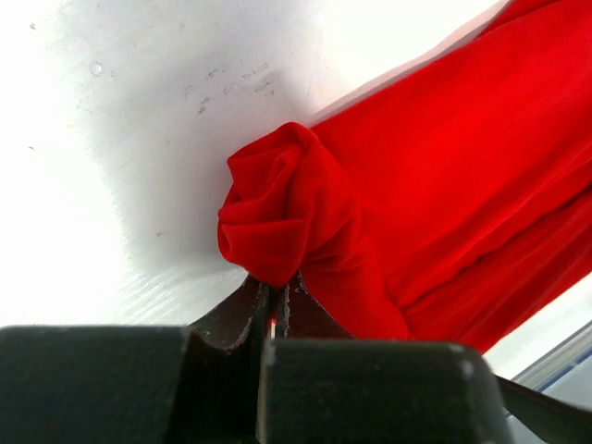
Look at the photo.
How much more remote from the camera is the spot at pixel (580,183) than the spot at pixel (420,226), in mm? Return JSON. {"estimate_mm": 35}
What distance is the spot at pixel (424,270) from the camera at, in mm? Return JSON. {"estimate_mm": 188}
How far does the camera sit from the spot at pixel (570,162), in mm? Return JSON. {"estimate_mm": 180}
